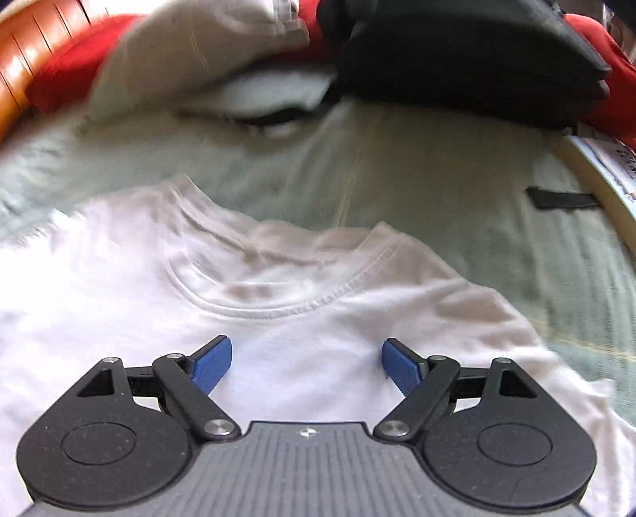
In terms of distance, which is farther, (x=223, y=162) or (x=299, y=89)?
(x=299, y=89)

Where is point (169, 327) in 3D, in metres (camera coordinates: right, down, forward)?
(-0.085, 0.035, 0.165)

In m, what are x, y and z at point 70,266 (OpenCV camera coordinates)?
(-0.214, -0.004, 0.202)

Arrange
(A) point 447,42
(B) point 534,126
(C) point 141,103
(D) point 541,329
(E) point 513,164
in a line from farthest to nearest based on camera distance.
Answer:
(C) point 141,103
(B) point 534,126
(E) point 513,164
(A) point 447,42
(D) point 541,329

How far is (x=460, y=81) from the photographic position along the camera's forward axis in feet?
0.765

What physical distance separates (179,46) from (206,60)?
0.185 feet

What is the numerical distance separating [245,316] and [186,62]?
390 millimetres

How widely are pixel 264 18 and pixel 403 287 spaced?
39.2cm

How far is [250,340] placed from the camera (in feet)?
0.515

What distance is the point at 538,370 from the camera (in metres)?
0.126

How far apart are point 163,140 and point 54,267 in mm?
193

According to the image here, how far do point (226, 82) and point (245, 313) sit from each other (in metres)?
0.363

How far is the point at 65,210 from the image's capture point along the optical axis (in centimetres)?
25.4

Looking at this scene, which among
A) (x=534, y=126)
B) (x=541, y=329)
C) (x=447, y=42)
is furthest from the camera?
(x=534, y=126)

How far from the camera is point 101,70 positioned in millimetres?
352

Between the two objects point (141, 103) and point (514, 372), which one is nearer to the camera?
point (514, 372)

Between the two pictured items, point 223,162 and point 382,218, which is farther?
point 223,162

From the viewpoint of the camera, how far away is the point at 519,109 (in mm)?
251

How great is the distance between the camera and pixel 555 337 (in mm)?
142

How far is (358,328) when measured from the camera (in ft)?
0.509

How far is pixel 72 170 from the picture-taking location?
308 millimetres

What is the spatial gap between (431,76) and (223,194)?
0.240 metres

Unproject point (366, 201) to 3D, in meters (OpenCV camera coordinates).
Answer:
(0.043, -0.051, 0.213)
